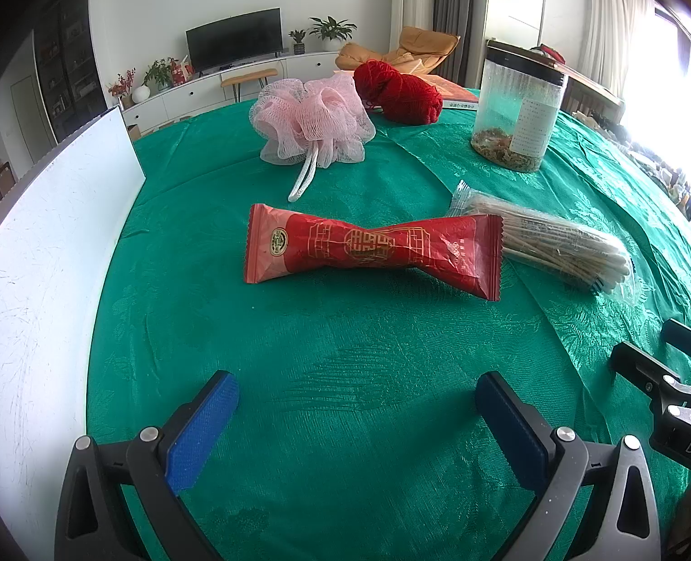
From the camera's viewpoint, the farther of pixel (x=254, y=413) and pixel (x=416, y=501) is pixel (x=254, y=413).
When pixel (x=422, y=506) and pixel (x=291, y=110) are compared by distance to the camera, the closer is pixel (x=422, y=506).
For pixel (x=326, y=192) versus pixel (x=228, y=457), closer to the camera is pixel (x=228, y=457).
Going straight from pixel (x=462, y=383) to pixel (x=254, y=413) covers 8.9 cm.
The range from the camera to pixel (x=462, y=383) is 10.7 cm.
